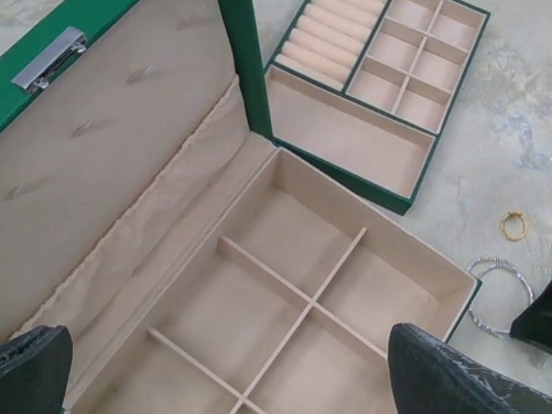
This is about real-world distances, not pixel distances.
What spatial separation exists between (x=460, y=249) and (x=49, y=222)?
316 millimetres

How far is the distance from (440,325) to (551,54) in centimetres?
31.1

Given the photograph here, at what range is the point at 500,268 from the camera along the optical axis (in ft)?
1.441

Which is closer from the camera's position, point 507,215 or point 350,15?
point 507,215

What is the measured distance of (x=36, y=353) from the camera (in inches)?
4.68

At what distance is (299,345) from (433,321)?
0.324 feet

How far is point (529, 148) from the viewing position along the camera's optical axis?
48.8 cm

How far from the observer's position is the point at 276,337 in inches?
15.35

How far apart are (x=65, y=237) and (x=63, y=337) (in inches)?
5.74

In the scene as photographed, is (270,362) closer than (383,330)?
Yes

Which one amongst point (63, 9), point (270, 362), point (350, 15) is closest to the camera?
point (63, 9)

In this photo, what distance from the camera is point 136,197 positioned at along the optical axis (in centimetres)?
31.4

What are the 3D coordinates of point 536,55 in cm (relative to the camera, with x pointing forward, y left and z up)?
(53.1, -24.3, 14.1)

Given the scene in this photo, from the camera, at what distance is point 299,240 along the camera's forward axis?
0.422 meters

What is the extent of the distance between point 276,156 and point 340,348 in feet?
0.475

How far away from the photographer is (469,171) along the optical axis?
47.1 centimetres

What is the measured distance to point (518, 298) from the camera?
43.1 centimetres

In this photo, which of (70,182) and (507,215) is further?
(507,215)

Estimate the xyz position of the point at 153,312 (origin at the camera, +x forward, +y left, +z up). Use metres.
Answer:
(0.348, 0.079, -0.068)

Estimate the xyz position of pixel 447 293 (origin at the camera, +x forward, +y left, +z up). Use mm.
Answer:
(399, -124, -63)

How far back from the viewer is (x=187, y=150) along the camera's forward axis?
33.2cm

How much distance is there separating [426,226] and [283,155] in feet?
0.450

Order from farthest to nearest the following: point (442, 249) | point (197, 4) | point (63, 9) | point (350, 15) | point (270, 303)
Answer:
point (350, 15) > point (442, 249) > point (270, 303) > point (197, 4) > point (63, 9)
